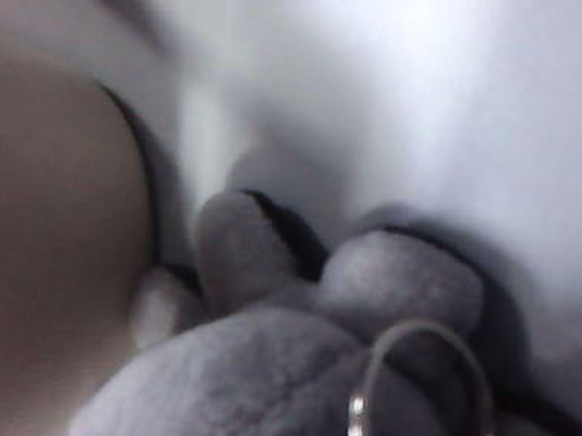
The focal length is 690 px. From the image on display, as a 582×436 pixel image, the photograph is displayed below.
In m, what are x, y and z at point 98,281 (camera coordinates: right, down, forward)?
(-0.031, 0.010, 0.117)

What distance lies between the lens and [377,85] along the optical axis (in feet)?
0.330

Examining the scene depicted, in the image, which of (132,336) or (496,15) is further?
(132,336)

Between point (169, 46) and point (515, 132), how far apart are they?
0.218 ft

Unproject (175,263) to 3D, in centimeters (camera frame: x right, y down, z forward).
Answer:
(-2.3, 0.9, 14.1)

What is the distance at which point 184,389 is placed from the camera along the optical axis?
0.082 m

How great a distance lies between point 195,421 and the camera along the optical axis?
78 mm

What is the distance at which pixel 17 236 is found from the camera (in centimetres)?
10.1

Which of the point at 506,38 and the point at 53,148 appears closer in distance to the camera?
the point at 506,38

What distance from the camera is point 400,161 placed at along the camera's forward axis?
0.101 metres

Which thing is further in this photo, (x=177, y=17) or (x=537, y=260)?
(x=177, y=17)

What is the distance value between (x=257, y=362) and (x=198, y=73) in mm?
60

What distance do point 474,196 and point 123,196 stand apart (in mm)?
63

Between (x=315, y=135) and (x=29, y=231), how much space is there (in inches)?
1.75

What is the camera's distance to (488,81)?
0.089 metres

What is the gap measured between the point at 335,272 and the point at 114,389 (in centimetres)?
3.3

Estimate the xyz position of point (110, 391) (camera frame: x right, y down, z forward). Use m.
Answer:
(-0.023, 0.022, 0.092)

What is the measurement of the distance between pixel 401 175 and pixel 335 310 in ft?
0.076

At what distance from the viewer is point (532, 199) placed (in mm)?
90

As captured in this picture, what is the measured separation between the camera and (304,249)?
11.8cm

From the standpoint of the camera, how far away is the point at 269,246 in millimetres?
110
